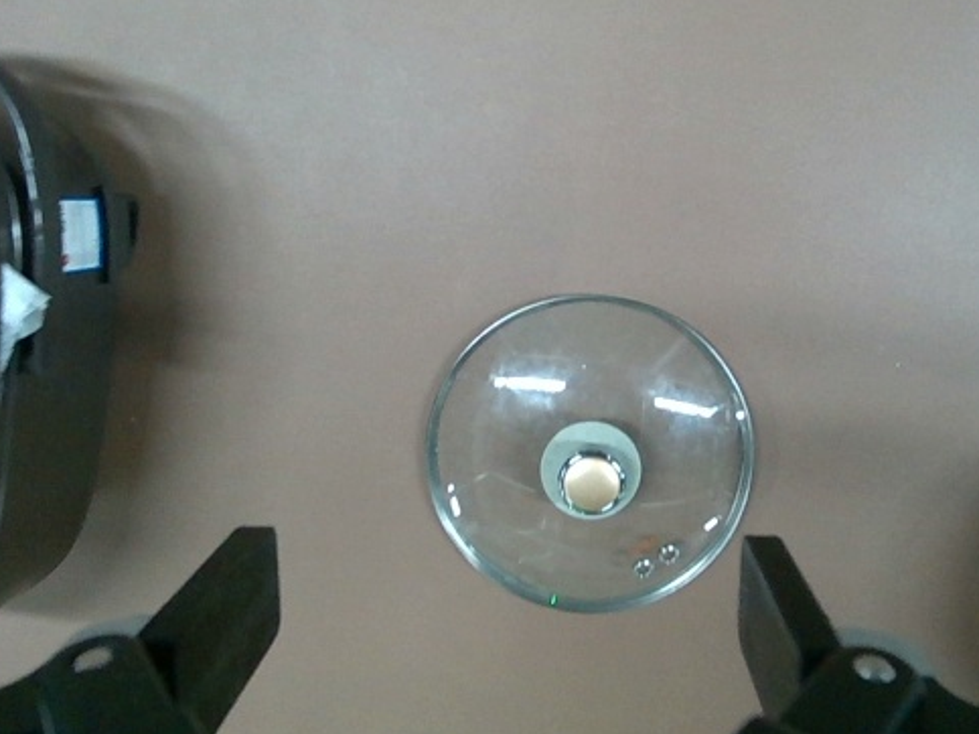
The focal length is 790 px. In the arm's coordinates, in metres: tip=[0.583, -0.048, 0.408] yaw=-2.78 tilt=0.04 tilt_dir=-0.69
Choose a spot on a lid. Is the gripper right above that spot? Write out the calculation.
Lid: at (590, 424)
Going straight down, the gripper lands at: (557, 334)
Gap right in the picture ≈ 0.023 m
Gap up in the picture ≈ -0.060 m
Picture right, in the arm's axes = (cos(yaw), sin(yaw)) = (cos(-2.78), sin(-2.78)) = (-0.935, -0.354)
Picture up, in the arm's axes = (-sin(yaw), cos(yaw)) = (0.354, -0.935)
Move = gap right * picture right + gap up * picture up = 0.023 * (-0.935, -0.354) + (-0.060) * (0.354, -0.935) = (-0.043, 0.048) m
Goal = tip + move = (0.583, -0.048) + (-0.043, 0.048) = (0.540, 0.000) m
Length of the move = sqrt((-0.043)^2 + 0.048^2) = 0.064 m
Lined up (within 0.02 m)? 0.064 >= 0.02, so no
